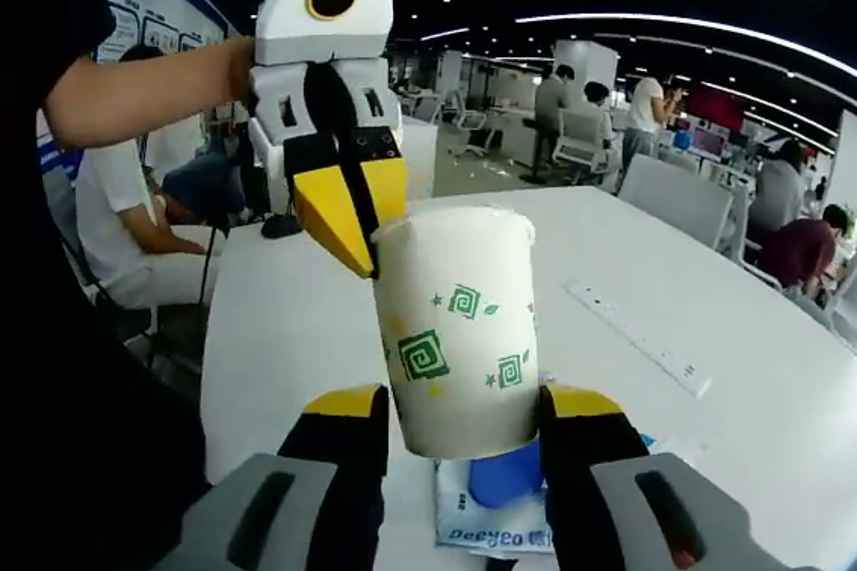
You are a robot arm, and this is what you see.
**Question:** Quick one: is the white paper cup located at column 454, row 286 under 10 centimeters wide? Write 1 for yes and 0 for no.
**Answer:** 1

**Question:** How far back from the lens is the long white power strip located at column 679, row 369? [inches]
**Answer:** I'd estimate 15.0 inches.

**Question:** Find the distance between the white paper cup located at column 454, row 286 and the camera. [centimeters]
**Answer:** Somewhere near 9.7 centimeters.

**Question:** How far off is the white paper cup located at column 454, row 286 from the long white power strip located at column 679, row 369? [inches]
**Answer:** Best guess: 19.3 inches.

